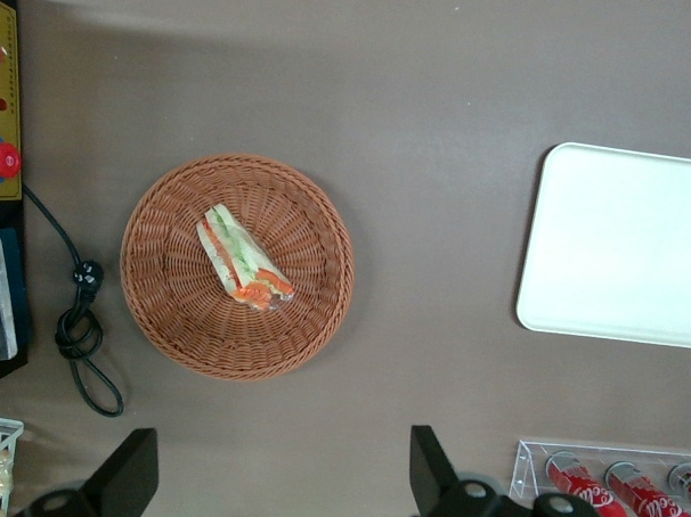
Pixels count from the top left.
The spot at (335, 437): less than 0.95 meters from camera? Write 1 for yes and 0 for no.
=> 1
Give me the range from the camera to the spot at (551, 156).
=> About 0.605 meters.
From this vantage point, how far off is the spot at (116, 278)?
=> About 0.612 meters.
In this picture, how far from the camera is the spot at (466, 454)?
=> About 0.669 meters.
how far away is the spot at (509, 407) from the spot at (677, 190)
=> About 0.392 meters.
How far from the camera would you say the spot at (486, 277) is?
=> About 0.629 meters.
